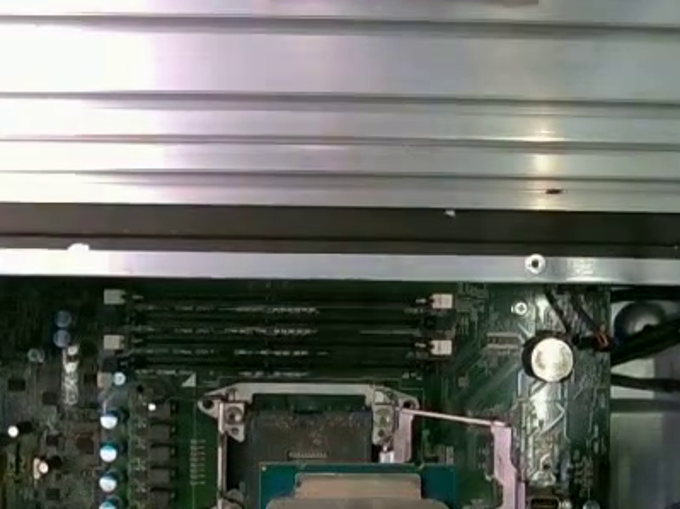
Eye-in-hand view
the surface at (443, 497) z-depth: 15.4cm
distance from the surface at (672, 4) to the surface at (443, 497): 31.4cm
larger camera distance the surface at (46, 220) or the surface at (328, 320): the surface at (328, 320)
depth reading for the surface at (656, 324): 33.7cm
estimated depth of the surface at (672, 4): 36.0cm
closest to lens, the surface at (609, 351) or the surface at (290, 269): the surface at (290, 269)
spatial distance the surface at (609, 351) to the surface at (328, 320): 13.5cm
